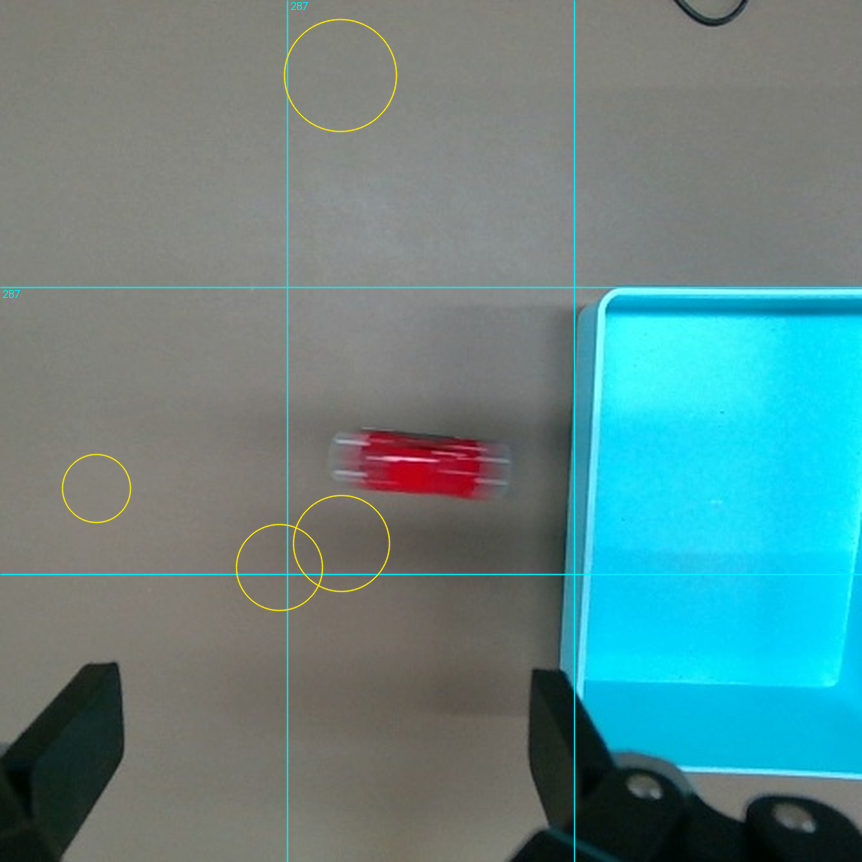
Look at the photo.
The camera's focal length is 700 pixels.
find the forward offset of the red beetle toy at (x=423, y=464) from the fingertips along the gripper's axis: 13.1 in
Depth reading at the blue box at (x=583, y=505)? 18.6 in
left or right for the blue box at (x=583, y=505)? right
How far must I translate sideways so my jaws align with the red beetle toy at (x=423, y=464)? 1.8 in right
